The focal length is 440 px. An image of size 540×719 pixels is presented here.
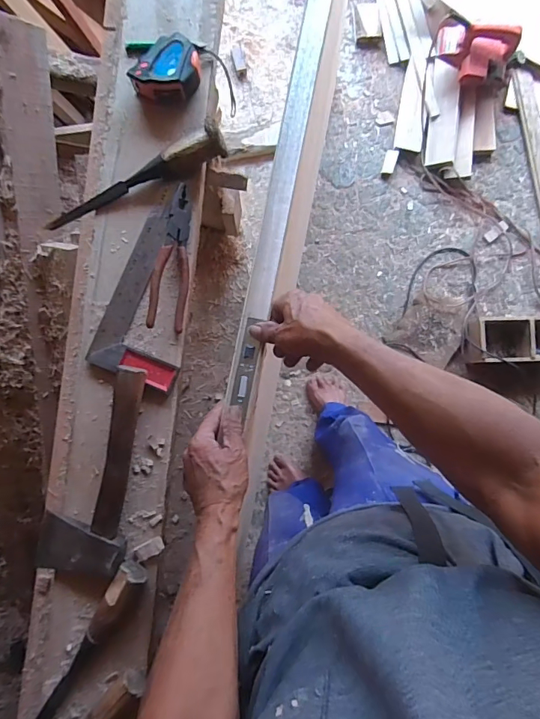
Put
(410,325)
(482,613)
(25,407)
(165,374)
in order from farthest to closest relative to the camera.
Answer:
(410,325), (25,407), (165,374), (482,613)

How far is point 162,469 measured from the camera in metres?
0.601

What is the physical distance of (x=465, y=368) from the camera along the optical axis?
1.283 m

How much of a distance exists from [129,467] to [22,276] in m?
0.416

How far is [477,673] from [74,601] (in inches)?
21.41

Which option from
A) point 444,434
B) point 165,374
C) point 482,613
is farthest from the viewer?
point 165,374

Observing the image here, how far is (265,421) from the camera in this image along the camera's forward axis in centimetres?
128.8

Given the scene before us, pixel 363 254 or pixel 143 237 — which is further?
pixel 363 254

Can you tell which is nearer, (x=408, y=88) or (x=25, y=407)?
(x=25, y=407)

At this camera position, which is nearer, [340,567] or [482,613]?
[482,613]

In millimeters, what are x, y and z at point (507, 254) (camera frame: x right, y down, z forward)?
(708, -312, 1304)

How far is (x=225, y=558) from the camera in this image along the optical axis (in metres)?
0.443

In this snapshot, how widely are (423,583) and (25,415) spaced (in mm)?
823

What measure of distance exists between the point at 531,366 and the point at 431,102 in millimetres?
815

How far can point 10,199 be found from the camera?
2.392ft

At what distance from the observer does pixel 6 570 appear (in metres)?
1.136

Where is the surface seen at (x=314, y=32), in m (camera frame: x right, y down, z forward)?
(0.059, -0.425, 0.577)

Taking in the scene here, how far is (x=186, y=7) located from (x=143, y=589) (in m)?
0.800

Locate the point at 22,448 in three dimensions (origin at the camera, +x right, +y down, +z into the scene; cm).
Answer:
(-49.9, 18.1, 89.0)

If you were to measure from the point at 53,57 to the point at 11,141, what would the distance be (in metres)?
0.157

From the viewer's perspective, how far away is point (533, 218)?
131.2cm

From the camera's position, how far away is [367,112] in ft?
4.348

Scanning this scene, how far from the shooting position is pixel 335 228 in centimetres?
131.5
